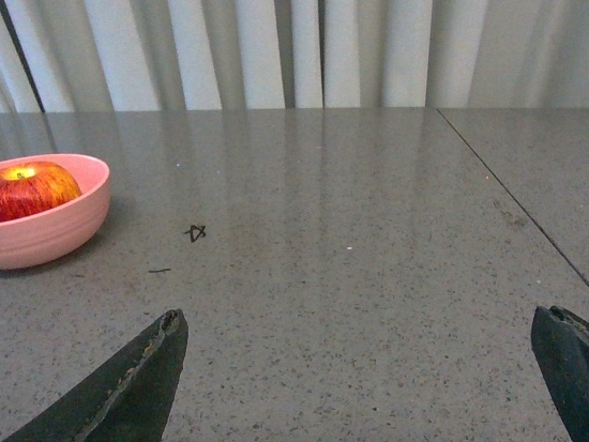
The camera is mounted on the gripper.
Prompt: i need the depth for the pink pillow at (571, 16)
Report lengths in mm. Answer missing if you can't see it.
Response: missing

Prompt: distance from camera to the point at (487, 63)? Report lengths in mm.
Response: 707 mm

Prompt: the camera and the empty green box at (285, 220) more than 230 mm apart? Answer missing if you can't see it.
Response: missing

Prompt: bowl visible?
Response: yep

